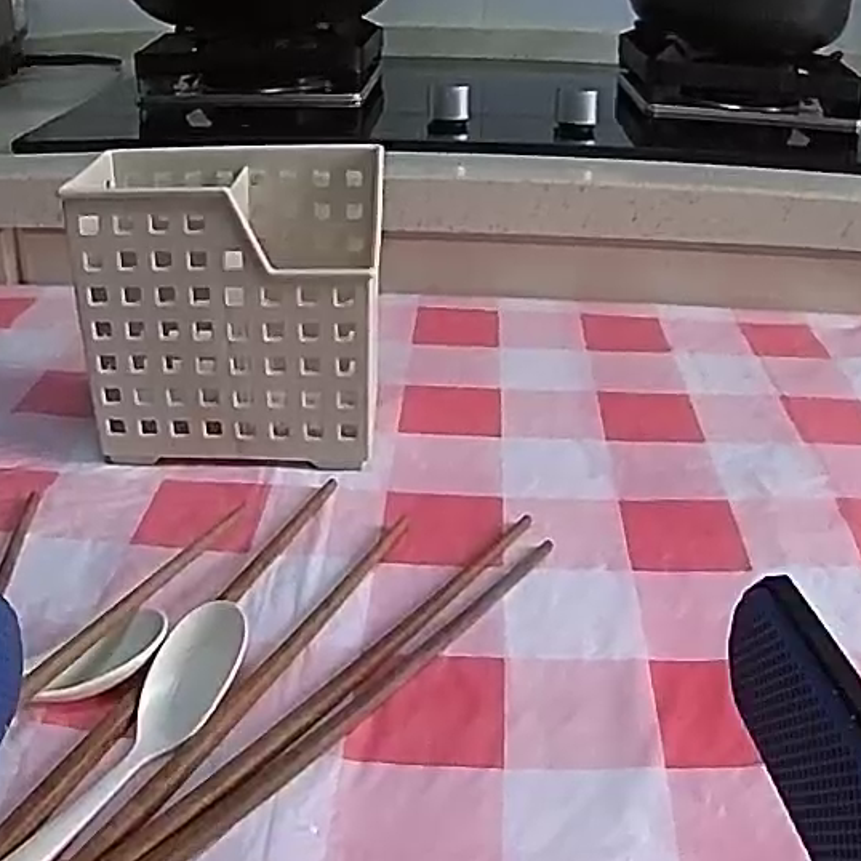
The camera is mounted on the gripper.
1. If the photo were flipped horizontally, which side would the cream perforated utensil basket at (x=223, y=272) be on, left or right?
right
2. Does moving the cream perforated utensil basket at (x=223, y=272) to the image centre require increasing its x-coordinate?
yes
